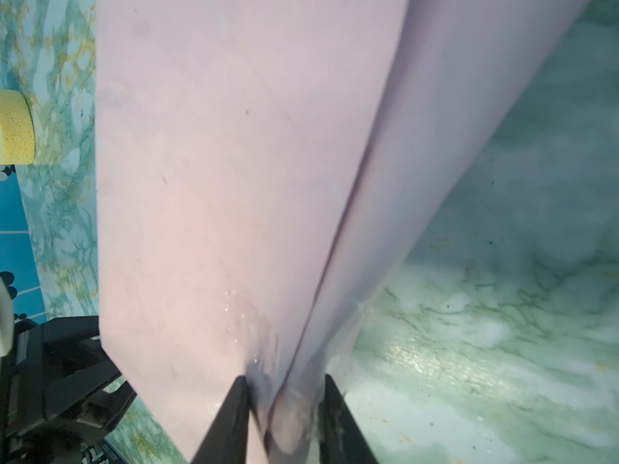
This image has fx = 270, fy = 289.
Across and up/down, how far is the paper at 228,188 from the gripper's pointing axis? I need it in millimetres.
Shift 15 millimetres to the left and 61 millimetres up.
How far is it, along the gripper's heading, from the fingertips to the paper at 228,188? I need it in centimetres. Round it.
Roughly 2 centimetres ahead of the tips.
